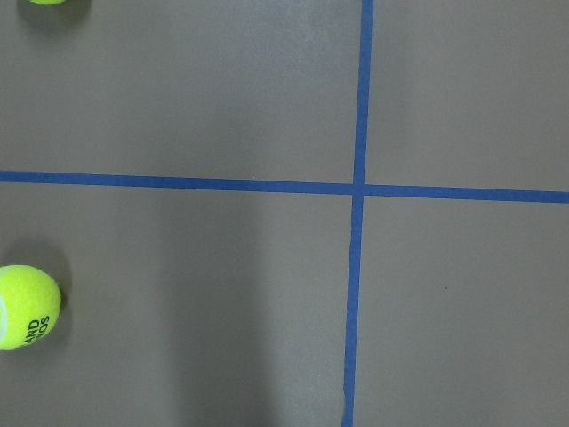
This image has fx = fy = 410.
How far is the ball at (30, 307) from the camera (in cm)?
33.5
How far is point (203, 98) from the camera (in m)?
0.367
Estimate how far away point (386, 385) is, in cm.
37.0
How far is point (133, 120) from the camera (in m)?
0.370
